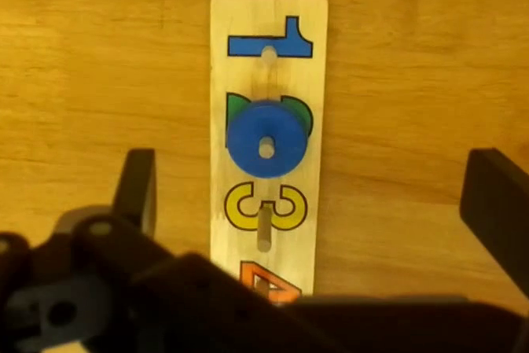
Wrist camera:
- The blue disc near <266, 121> is how far from the camera (cm)? No need to be exact.
- 27 cm
- Could a parallel gripper set to 2 cm close around the blue disc near <266, 121>? Yes or no?
- no
- Could you work out the distance between the blue disc near <266, 121> and the small tan board near <266, 29> (cm)? No need to be exact.
- 4 cm
